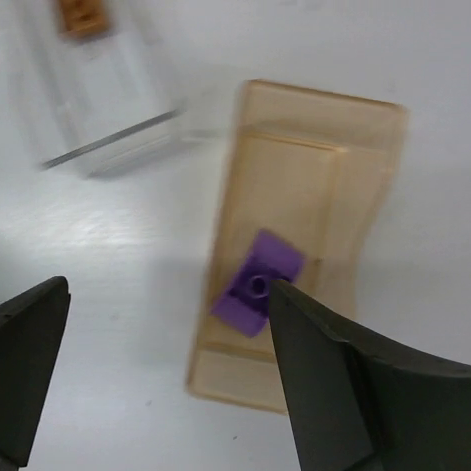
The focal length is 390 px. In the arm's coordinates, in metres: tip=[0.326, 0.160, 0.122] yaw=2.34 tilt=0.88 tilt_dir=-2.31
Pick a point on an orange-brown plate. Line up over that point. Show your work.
Orange-brown plate: at (83, 15)
Where the gripper would land: (187, 267)
Gap right in the picture ≈ -0.066 m
Gap up in the picture ≈ 0.162 m
Picture right, in the arm's axes = (cos(yaw), sin(yaw)) = (cos(2.34), sin(2.34)) = (-0.696, 0.718)
Picture up, in the arm's axes = (-sin(yaw), cos(yaw)) = (-0.718, -0.696)
Move = gap right × picture right + gap up × picture up = -0.066 × (-0.696, 0.718) + 0.162 × (-0.718, -0.696) = (-0.070, -0.160) m
Goal = tip + move = (0.326, 0.160) + (-0.070, -0.160) = (0.256, 0.000) m
Distance to move = √((-0.070)² + (-0.160)²) = 0.175 m
Lined up before the move (within 0.02 m)? 0.175 ≥ 0.02, so no
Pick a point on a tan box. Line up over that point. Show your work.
Tan box: at (303, 240)
Where the gripper would land: (187, 267)
Gap right in the picture ≈ 0.075 m
Gap up in the picture ≈ 0.018 m
Picture right, in the arm's axes = (cos(yaw), sin(yaw)) = (cos(2.34), sin(2.34)) = (-0.696, 0.718)
Picture up, in the arm's axes = (-sin(yaw), cos(yaw)) = (-0.718, -0.696)
Move = gap right × picture right + gap up × picture up = 0.075 × (-0.696, 0.718) + 0.018 × (-0.718, -0.696) = (-0.065, 0.041) m
Goal = tip + move = (0.326, 0.160) + (-0.065, 0.041) = (0.261, 0.201) m
Distance to move = √((-0.065)² + 0.041²) = 0.077 m
Lined up before the move (within 0.02 m)? 0.077 ≥ 0.02, so no
